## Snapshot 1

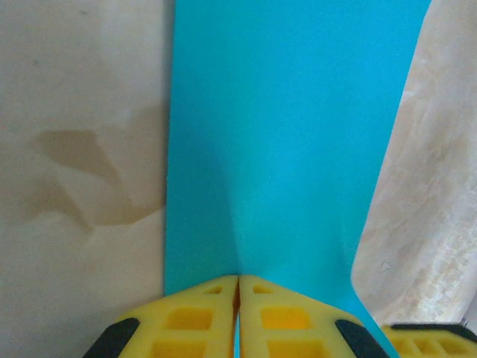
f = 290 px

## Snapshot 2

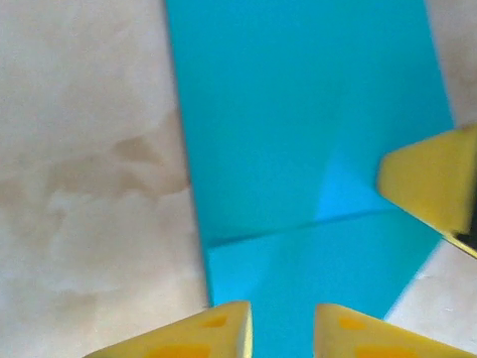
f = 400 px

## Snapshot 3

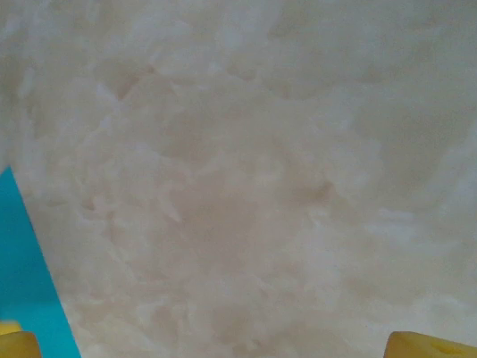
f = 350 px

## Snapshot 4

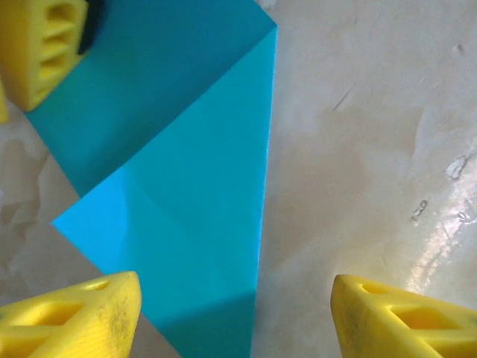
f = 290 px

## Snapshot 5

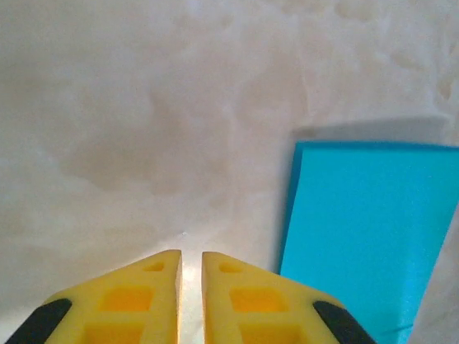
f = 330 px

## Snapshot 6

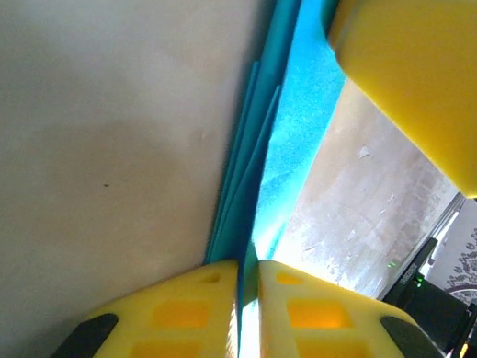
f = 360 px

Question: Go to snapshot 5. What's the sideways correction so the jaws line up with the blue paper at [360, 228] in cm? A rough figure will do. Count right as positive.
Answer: 7

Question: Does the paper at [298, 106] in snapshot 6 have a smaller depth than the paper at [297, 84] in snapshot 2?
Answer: Yep

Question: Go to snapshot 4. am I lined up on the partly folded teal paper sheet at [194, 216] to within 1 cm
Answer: Nope

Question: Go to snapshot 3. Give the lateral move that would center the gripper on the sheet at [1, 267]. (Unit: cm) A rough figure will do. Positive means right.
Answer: -17

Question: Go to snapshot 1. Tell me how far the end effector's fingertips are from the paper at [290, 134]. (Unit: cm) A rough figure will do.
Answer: 5

